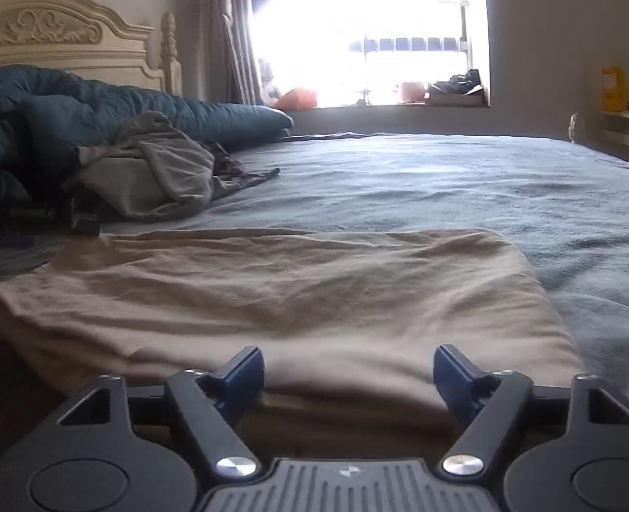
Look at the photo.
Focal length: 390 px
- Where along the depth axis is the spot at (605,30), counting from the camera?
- The spot at (605,30) has a depth from the camera of 56.7 inches.
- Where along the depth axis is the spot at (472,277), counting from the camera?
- The spot at (472,277) has a depth from the camera of 9.4 inches.
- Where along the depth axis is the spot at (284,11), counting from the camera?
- The spot at (284,11) has a depth from the camera of 87.2 inches.
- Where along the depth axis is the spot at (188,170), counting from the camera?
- The spot at (188,170) has a depth from the camera of 28.5 inches.
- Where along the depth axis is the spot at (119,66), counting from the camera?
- The spot at (119,66) has a depth from the camera of 56.2 inches.
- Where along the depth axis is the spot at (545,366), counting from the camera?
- The spot at (545,366) has a depth from the camera of 5.7 inches.
